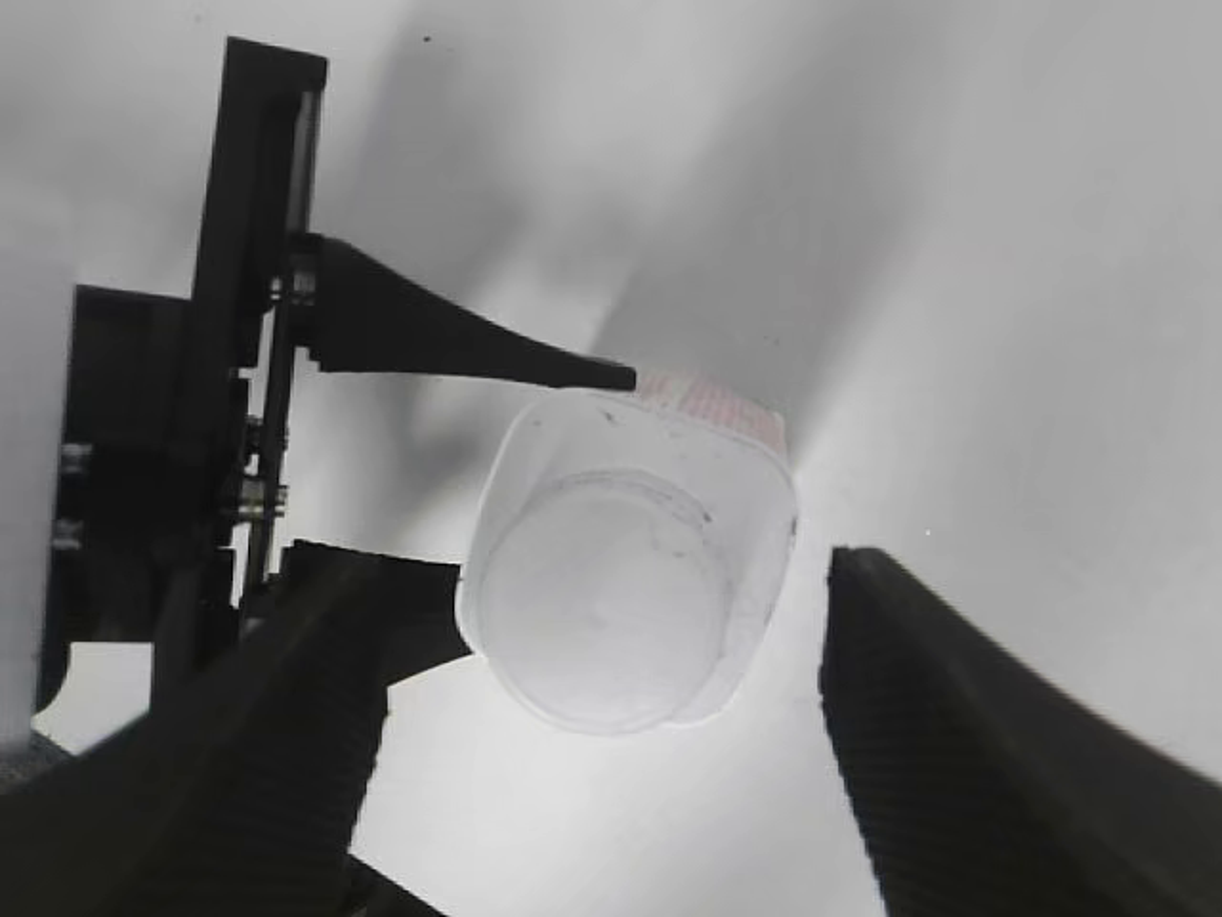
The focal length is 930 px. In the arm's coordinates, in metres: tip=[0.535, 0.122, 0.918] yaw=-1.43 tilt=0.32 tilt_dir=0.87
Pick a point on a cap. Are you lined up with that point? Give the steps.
Cap: at (602, 602)
Where the gripper would land: (639, 555)
Error right in the image ≈ -0.006 m
Error up in the image ≈ -0.007 m
Image right, in the arm's axes = (cos(yaw), sin(yaw)) = (cos(-1.43), sin(-1.43)) = (0.140, -0.990)
Image up, in the arm's axes = (-sin(yaw), cos(yaw)) = (0.990, 0.140)
Move = error right × image right + error up × image up = -0.006 × (0.140, -0.990) + (-0.007) × (0.990, 0.140) = (-0.008, 0.005) m
New position = tip + move = (0.535, 0.122) + (-0.008, 0.005) = (0.527, 0.127) m
Distance to move = √((-0.008)² + 0.005²) = 0.009 m
Lined up (within 0.02 m)? 0.009 < 0.02, so yes
